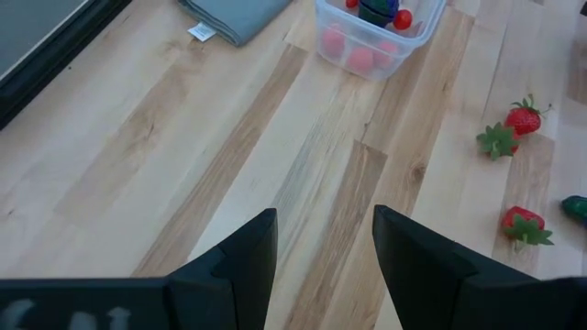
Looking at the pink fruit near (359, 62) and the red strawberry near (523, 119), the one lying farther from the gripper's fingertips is the red strawberry.
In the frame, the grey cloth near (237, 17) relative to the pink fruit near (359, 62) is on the left.
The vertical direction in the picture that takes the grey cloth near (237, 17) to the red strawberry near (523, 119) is down.
